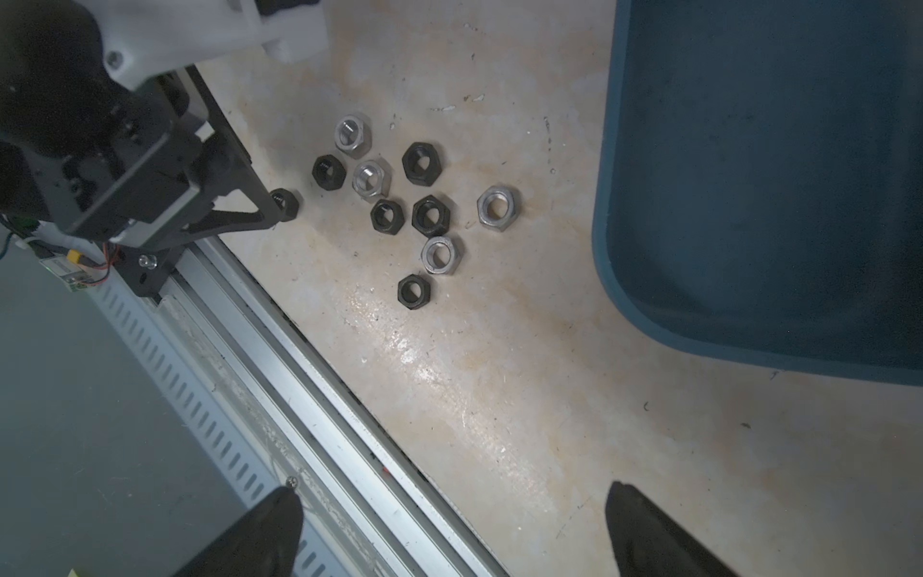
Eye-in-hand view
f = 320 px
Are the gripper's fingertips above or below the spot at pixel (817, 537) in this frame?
above

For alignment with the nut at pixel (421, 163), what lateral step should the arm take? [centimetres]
2.7 left

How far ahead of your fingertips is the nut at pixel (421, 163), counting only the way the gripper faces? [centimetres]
18.5

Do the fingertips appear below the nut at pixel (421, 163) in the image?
yes

